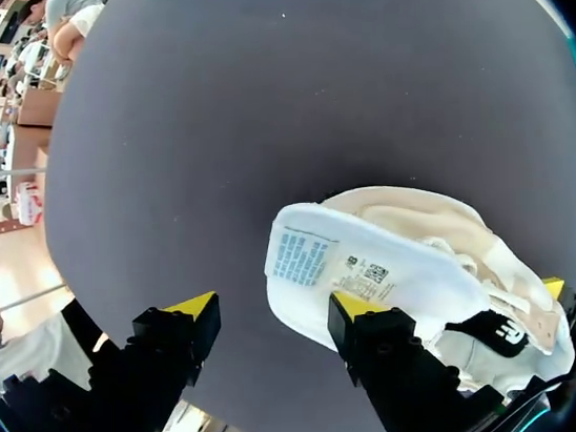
[request] Could you estimate how far the spot at pixel 451,179 is from the camera, in millimetres? Format: JSON
[reply] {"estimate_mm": 135}
[request] Which one is closer up, the spot at pixel 119,329 or the spot at pixel 240,34? Format: JSON
[reply] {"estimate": "spot at pixel 240,34"}
[request] please estimate depth for the spot at pixel 289,27
I need it in millimetres. Format: JSON
[reply] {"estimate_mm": 141}
[request] The spot at pixel 258,96: more than 85 millimetres from the lens or not? Format: JSON
[reply] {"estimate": true}
[request] What distance is the spot at pixel 230,131 from the camera at, in millimetres? Format: JSON
[reply] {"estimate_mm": 167}
